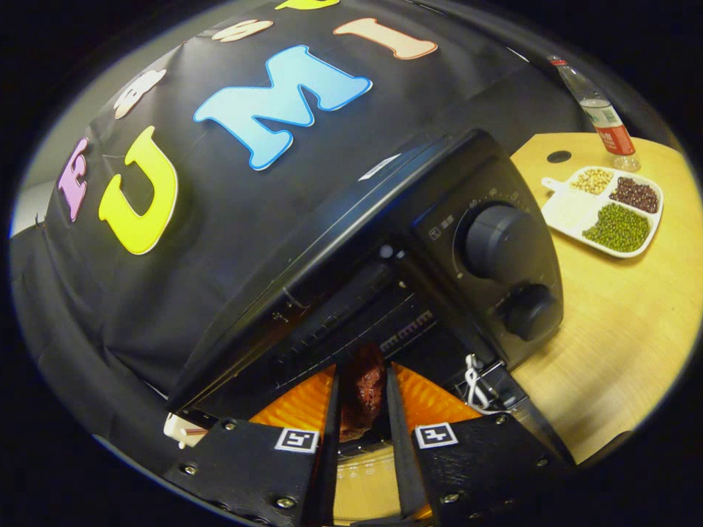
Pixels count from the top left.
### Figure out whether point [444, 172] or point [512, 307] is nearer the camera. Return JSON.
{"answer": "point [444, 172]"}

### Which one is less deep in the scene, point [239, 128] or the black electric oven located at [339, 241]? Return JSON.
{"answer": "black electric oven located at [339, 241]"}

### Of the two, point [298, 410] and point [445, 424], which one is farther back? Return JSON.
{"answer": "point [298, 410]"}

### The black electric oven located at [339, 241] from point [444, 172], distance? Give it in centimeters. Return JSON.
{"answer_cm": 5.0}

